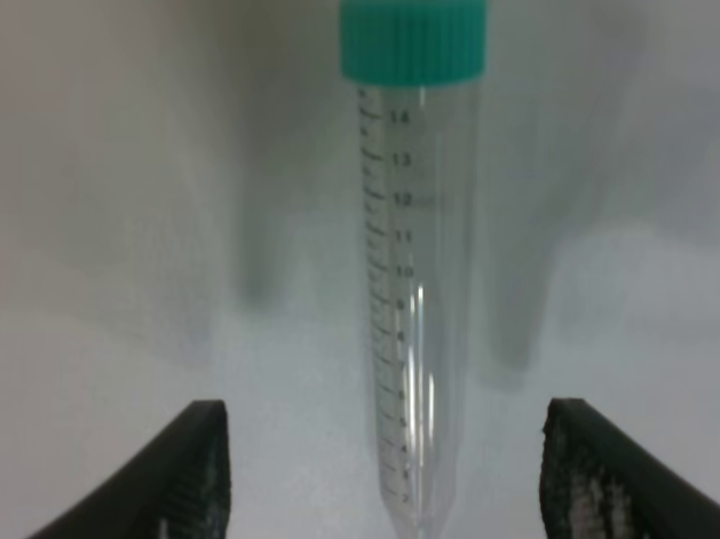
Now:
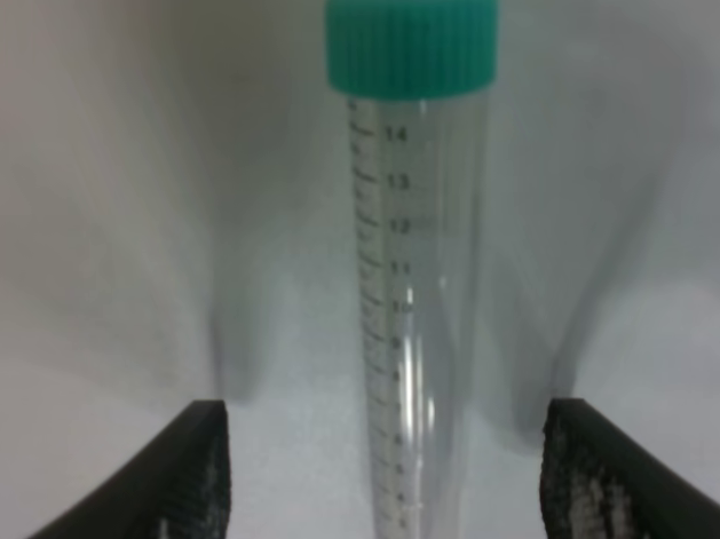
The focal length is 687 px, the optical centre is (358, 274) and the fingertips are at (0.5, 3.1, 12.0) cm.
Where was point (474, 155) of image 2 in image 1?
[469, 140]
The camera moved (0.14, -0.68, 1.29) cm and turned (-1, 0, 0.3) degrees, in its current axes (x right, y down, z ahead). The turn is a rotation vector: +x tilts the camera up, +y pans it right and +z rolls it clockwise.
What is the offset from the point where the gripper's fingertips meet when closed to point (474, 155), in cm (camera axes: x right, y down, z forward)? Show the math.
Match in image 1: (469, 140)
Lens distortion: small
Corrected for the turn = (469, 140) rotated by (1, 0, -0.3) degrees = (469, 127)
Disparity in y = 127 - 155 = -28 px
Pixels from centre = 127 - 274 = -147 px
Depth = (focal length * move down - pixels from centre * move ahead) / disparity = (687 * (-0.68) - (-147) * 1.29) / (-28) = (-467.16 - (-189.63)) / (-28) = -277.53 / (-28) = 9.9 cm
Right of the camera = (x - centre x) * depth / focal length = (474 - 358) * 9.9 / 687 = 1.7 cm
Down from the camera = (y - centre y) * depth / focal length = (155 - 274) * 9.9 / 687 = -1.7 cm
From the fingertips = (right, down, depth) - fingertips = (1.7, -1.7, 9.9) - (0.5, 3.1, 12.0) = (1.2, -4.8, -2.1) cm
Is that point where the fingertips would close? no
